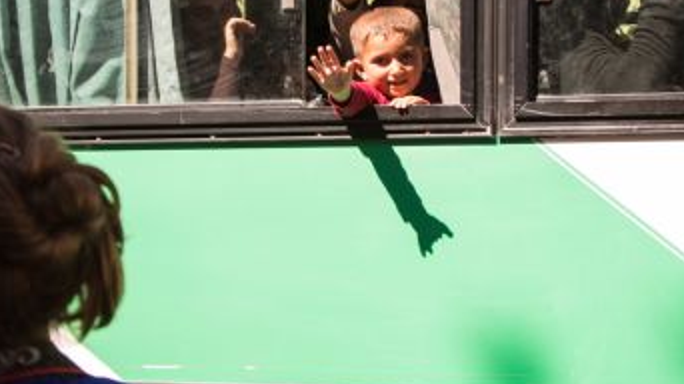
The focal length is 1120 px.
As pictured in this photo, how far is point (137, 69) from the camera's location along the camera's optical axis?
2868 mm

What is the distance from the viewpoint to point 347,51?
2994 millimetres

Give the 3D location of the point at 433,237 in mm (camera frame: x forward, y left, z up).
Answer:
(2595, -211, -103)

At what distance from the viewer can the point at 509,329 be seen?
256 cm

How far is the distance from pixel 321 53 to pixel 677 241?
2.99 ft

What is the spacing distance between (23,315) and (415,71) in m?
1.88

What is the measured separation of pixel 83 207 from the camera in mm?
1178

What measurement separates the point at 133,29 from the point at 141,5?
7 cm

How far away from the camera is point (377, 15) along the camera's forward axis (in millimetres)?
2922

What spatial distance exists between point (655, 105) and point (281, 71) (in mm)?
893

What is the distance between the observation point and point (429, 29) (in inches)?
116

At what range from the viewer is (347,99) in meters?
2.61

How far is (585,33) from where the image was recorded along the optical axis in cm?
259

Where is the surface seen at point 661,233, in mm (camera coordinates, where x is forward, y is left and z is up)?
(2477, -707, -90)

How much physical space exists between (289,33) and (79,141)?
0.61 m

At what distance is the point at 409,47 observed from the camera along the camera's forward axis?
2.90 m

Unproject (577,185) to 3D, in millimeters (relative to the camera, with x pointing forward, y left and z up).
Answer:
(2520, -530, 17)

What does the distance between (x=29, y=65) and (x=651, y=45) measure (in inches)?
62.2
